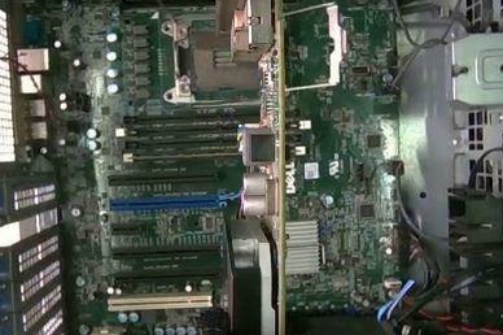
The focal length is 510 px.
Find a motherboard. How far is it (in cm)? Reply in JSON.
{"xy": [157, 129], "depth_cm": 42.2}
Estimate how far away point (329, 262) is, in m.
0.43
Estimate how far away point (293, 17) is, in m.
0.42
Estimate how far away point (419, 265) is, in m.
0.43
